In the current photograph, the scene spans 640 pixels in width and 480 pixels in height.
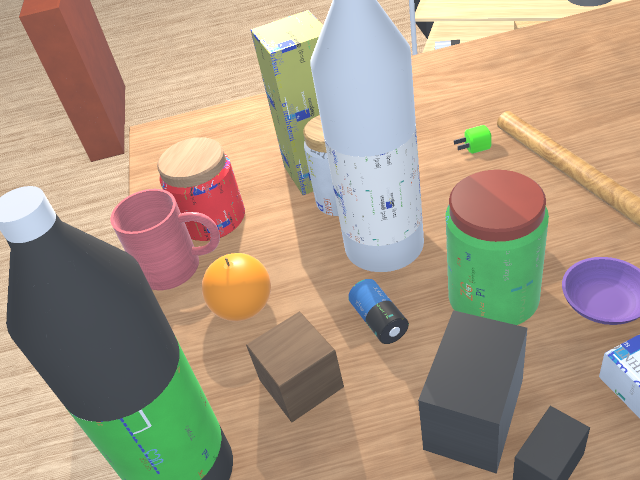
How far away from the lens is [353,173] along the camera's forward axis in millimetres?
624

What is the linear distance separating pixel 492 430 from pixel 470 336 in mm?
79

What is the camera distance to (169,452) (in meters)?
0.49

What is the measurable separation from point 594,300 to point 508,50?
0.49 meters

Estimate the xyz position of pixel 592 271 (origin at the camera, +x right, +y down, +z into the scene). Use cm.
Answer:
(26.7, 3.1, 65.3)

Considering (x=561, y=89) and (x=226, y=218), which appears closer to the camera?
(x=226, y=218)

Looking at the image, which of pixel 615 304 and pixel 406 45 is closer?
pixel 406 45

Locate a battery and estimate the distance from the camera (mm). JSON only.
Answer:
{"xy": [378, 311], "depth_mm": 633}

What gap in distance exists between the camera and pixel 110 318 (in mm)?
397

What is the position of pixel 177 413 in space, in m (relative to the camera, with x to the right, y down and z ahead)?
(-0.102, 0.124, 0.476)

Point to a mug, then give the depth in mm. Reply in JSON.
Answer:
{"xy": [163, 241], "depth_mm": 701}

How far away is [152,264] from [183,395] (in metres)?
0.27

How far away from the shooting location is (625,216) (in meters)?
0.70

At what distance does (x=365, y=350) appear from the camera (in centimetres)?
64.3

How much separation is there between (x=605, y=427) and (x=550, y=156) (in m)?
0.34

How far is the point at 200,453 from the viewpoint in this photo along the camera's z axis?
0.52 metres

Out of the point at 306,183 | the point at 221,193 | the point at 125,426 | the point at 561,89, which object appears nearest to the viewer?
the point at 125,426

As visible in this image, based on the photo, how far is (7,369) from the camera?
1529 mm

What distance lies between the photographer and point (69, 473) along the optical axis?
4.302 feet
